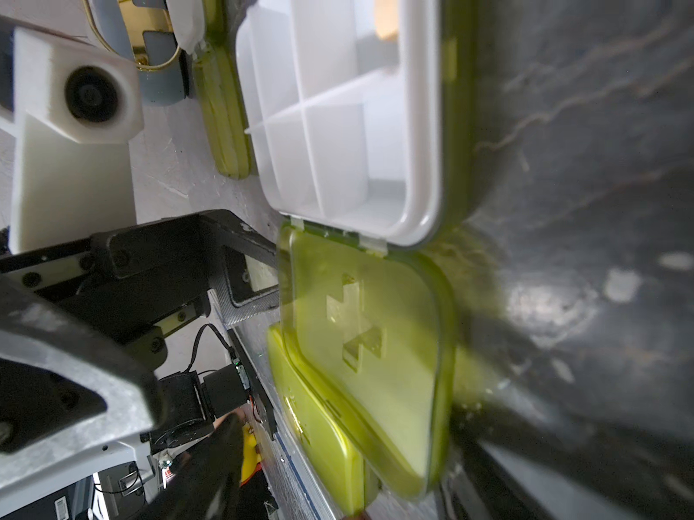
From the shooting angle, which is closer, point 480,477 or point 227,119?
point 480,477

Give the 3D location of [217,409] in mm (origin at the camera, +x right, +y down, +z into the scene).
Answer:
(-196, 211, 436)

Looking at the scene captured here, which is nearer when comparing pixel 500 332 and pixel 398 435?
pixel 500 332

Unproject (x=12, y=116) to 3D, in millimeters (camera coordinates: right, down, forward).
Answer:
(-122, -49, 103)

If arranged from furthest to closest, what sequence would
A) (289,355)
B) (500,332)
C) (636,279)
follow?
1. (289,355)
2. (500,332)
3. (636,279)

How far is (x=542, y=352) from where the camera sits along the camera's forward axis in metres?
0.064

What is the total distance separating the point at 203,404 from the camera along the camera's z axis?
42.9cm

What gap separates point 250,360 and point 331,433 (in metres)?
0.342

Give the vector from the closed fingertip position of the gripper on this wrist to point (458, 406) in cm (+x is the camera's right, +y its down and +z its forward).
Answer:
(3.6, -0.9, -0.5)

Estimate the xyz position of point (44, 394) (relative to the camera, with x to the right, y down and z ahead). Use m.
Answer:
(-0.096, 0.040, 0.090)

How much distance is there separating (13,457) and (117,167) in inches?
4.31

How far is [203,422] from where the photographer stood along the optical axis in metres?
0.417

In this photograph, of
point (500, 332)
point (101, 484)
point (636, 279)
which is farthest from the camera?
point (101, 484)

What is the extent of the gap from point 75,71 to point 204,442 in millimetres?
123

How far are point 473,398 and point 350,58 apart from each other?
3.47 inches

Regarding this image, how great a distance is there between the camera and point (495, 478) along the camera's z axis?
66 mm

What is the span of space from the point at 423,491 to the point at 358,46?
4.68 inches

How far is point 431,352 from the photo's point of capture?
0.080 metres

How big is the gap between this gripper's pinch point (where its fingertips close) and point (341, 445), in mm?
47

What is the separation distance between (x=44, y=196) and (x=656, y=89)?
184 millimetres

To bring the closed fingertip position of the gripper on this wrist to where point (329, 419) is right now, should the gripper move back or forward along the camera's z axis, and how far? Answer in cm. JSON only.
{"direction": "forward", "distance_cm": 4.0}

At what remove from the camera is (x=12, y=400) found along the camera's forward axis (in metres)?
0.089

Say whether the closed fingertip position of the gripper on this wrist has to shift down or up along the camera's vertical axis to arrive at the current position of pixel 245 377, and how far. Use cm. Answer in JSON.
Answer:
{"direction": "down", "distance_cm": 12.0}

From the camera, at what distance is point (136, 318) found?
0.146 metres

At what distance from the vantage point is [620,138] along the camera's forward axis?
0.148 feet

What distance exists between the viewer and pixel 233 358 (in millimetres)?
507

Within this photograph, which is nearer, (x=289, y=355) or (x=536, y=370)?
(x=536, y=370)
